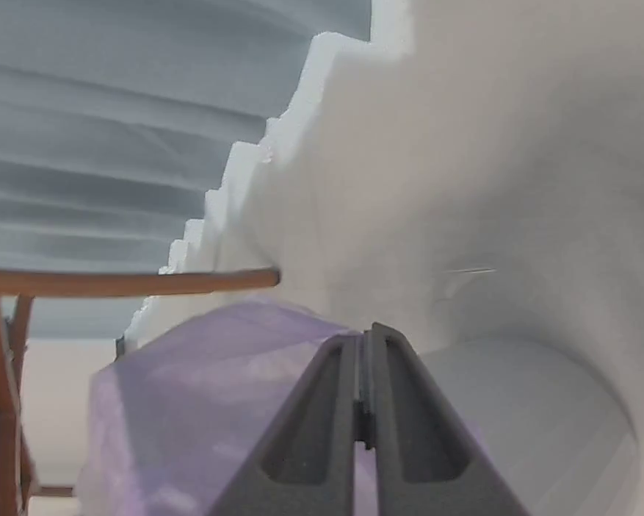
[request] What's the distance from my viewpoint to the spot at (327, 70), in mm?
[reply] Approximately 432 millimeters.
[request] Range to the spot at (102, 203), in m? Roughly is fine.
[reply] Approximately 0.68 meters.
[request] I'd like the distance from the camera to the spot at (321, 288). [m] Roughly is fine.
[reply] Approximately 0.47 meters.
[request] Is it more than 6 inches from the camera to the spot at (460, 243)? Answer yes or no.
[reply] Yes.
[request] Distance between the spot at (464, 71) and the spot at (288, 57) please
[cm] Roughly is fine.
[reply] Approximately 26 centimeters.
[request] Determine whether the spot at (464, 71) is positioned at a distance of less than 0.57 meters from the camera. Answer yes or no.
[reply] Yes.
